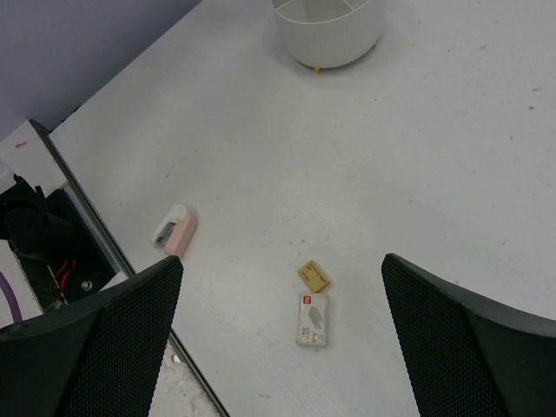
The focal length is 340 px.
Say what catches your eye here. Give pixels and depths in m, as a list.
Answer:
- small box (312, 319): 0.360 m

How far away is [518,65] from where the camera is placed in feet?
1.385

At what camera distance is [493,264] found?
1.140 ft

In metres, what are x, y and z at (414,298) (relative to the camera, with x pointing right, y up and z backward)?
(0.043, -0.028, -0.112)

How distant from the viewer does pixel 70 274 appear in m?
0.457

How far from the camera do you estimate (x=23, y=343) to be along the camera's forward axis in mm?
60

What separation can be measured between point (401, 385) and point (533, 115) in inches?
13.36

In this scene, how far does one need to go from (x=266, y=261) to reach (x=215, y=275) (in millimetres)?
66

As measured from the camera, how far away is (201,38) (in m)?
0.595

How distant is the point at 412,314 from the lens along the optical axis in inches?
4.50

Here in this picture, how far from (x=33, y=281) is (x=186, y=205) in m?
0.249

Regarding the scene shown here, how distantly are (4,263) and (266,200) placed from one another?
415 millimetres

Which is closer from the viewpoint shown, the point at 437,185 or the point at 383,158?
the point at 437,185

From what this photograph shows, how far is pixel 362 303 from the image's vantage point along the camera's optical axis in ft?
1.200

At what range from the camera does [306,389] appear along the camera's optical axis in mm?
349

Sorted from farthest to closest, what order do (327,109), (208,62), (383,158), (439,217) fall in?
(208,62) > (327,109) > (383,158) > (439,217)

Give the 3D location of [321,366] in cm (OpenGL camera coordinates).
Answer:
(3.8, -15.8, -35.3)
